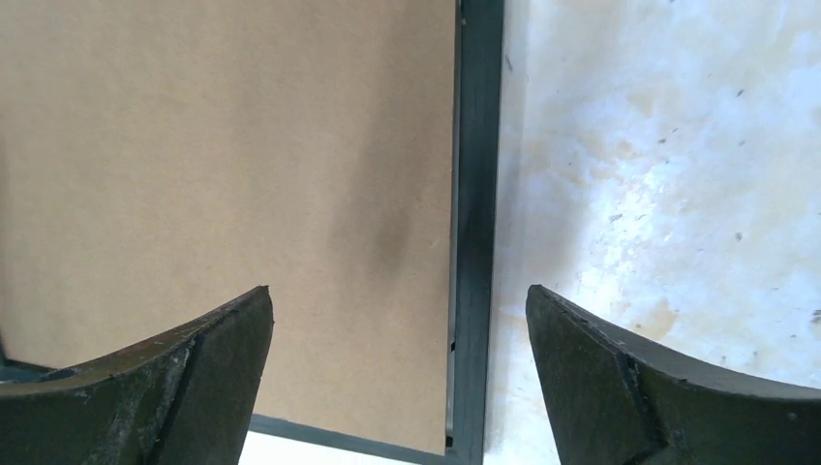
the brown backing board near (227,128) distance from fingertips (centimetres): 11.8
